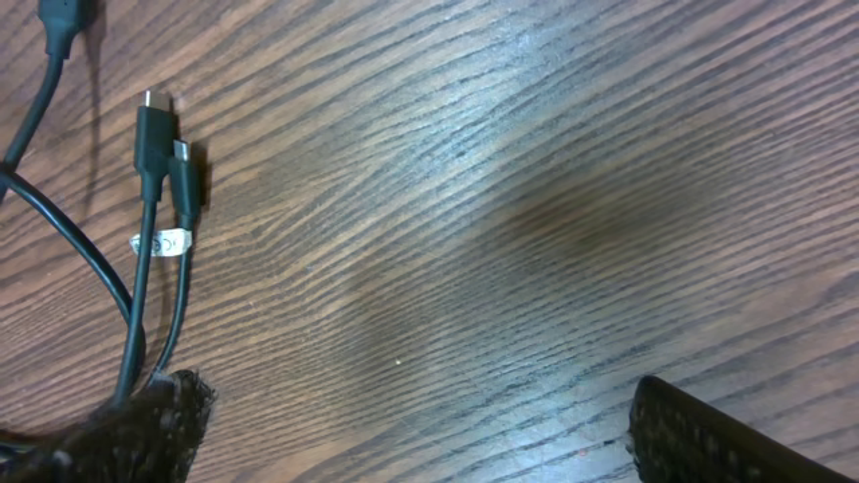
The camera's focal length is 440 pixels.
Q: In which lateral direction, left or right, does the small white tag sit relative to the gripper?
A: That's left.
Q: What's the distance to the small white tag from the camera position?
A: Approximately 6.8 inches.
Q: Tell me which way, left or right, the TCP should go for the plug at pixel (61, 22).
A: The answer is left.
Q: What distance along the pointing axis separates the jaws from the plug at pixel (61, 22)?
A: Roughly 4.2 inches.
